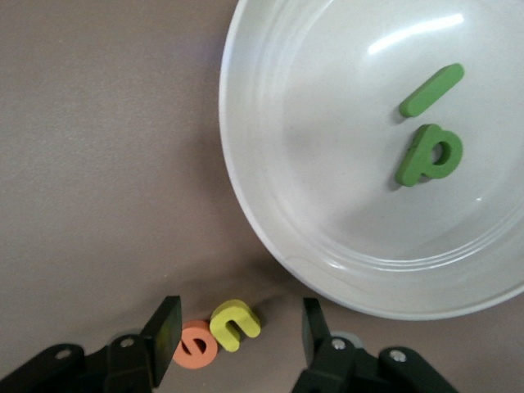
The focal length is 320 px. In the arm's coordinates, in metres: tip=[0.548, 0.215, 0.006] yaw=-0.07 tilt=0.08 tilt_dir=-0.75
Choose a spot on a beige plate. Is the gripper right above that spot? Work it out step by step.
Beige plate: at (246, 205)
Going straight down, the gripper lands at: (243, 305)
Error right in the image: about 0.003 m
Error up in the image: about 0.061 m
Image right, in the arm's axes = (cos(yaw), sin(yaw)) = (cos(-0.07), sin(-0.07)) = (0.998, -0.070)
Image up, in the arm's axes = (-sin(yaw), cos(yaw)) = (0.070, 0.998)
Move = error right * image right + error up * image up = 0.003 * (0.998, -0.070) + 0.061 * (0.070, 0.998) = (0.007, 0.061) m
Goal = tip + move = (0.548, 0.215) + (0.007, 0.061) = (0.555, 0.276) m
Length of the move = sqrt(0.007^2 + 0.061^2) = 0.061 m
Lined up (within 0.02 m)? 0.061 >= 0.02, so no
